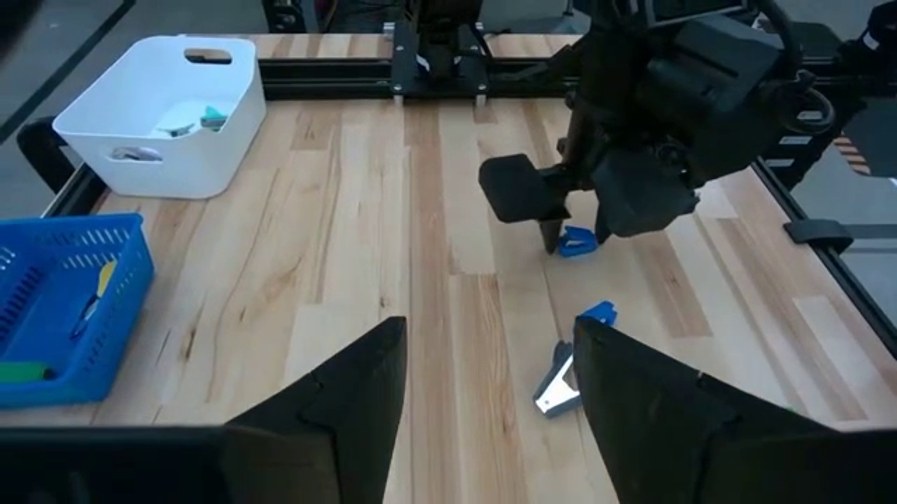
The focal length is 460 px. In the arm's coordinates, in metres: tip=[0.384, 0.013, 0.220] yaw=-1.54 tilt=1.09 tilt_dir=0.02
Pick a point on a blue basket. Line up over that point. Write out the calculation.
Blue basket: at (58, 251)
Spot straight below the gripper: below the image
Offset right in the image: about -0.346 m
Offset up in the image: about 0.203 m
Image right, in the arm's axes = (cos(yaw), sin(yaw)) = (cos(-1.54), sin(-1.54)) = (0.031, -1.000)
Image up, in the arm's axes = (-sin(yaw), cos(yaw)) = (1.000, 0.031)
Move = offset right * image right + offset up * image up = -0.346 * (0.031, -1.000) + 0.203 * (1.000, 0.031) = (0.192, 0.352) m
New position = tip + move = (0.384, 0.013) + (0.192, 0.352) = (0.576, 0.365) m
Length of the move = sqrt(0.192^2 + 0.352^2) = 0.401 m
Lined up to begin with (within 0.02 m)? 0.401 >= 0.02, so no
